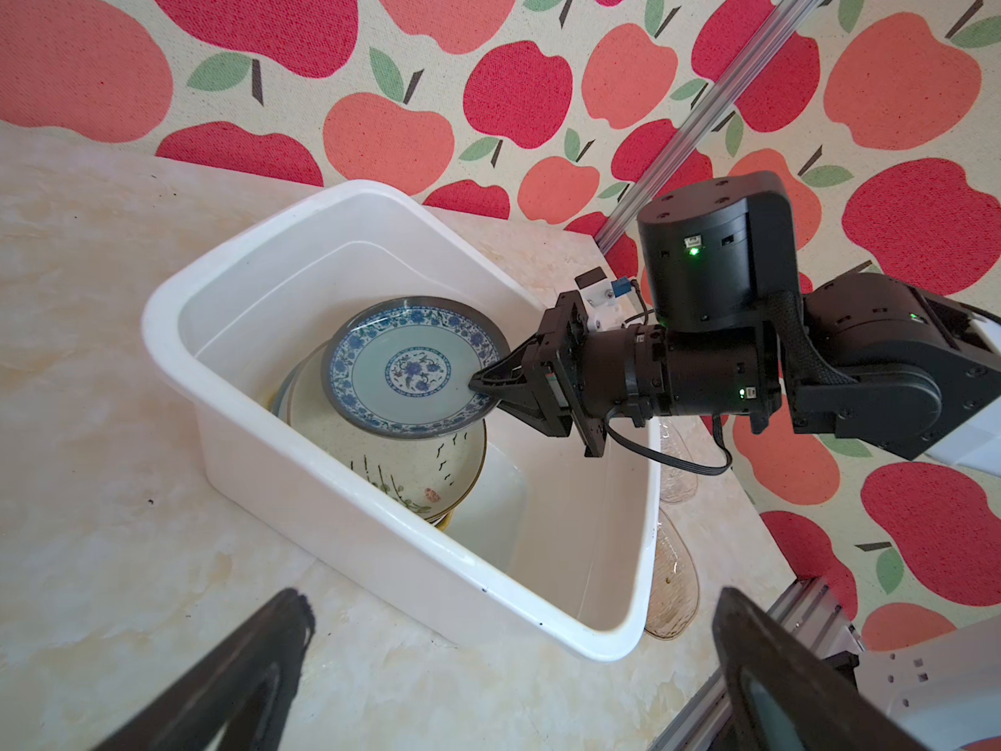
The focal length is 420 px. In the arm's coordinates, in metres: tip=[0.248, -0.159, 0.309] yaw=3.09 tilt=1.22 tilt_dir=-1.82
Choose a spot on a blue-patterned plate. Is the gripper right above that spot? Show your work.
Blue-patterned plate: pixel (411, 368)
Spot straight below the gripper: (303, 706)
Error right in the picture ≈ 0.009 m
Error up in the picture ≈ 0.210 m
Picture right, in the arm's axes = (cos(yaw), sin(yaw)) = (cos(3.09), sin(3.09)) = (-0.999, 0.052)
Picture up, in the arm's axes = (-sin(yaw), cos(yaw)) = (-0.052, -0.999)
Move = error right · picture right + error up · picture up = 0.009 · (-0.999, 0.052) + 0.210 · (-0.052, -0.999) = (-0.020, -0.209) m
New position = tip + move = (0.248, -0.159) + (-0.020, -0.209) = (0.228, -0.368) m
Distance to move = √((-0.020)² + (-0.209)²) = 0.210 m
Lined up (within 0.02 m)? 0.210 ≥ 0.02, so no
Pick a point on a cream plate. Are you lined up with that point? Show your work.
Cream plate: pixel (418, 471)
Spot straight below the gripper: (303, 706)
Error right in the picture ≈ 0.045 m
Error up in the picture ≈ 0.158 m
Picture right, in the arm's axes = (cos(yaw), sin(yaw)) = (cos(3.09), sin(3.09)) = (-0.999, 0.052)
Picture up, in the arm's axes = (-sin(yaw), cos(yaw)) = (-0.052, -0.999)
Move = error right · picture right + error up · picture up = 0.045 · (-0.999, 0.052) + 0.158 · (-0.052, -0.999) = (-0.053, -0.156) m
New position = tip + move = (0.248, -0.159) + (-0.053, -0.156) = (0.195, -0.315) m
Distance to move = √((-0.053)² + (-0.156)²) = 0.165 m
Lined up (within 0.02 m)? 0.165 ≥ 0.02, so no
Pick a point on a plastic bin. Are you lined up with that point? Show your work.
Plastic bin: pixel (371, 521)
Spot straight below the gripper: (303, 706)
Error right in the picture ≈ -0.009 m, after correcting for the viewing angle (in raw pixels, the point is right of the landing spot)
Error up in the picture ≈ 0.063 m
Picture right, in the arm's axes = (cos(yaw), sin(yaw)) = (cos(3.09), sin(3.09)) = (-0.999, 0.052)
Picture up, in the arm's axes = (-sin(yaw), cos(yaw)) = (-0.052, -0.999)
Move = error right · picture right + error up · picture up = -0.009 · (-0.999, 0.052) + 0.063 · (-0.052, -0.999) = (0.006, -0.063) m
New position = tip + move = (0.248, -0.159) + (0.006, -0.063) = (0.254, -0.222) m
Distance to move = √(0.006² + (-0.063)²) = 0.063 m
Lined up (within 0.02 m)? 0.063 ≥ 0.02, so no
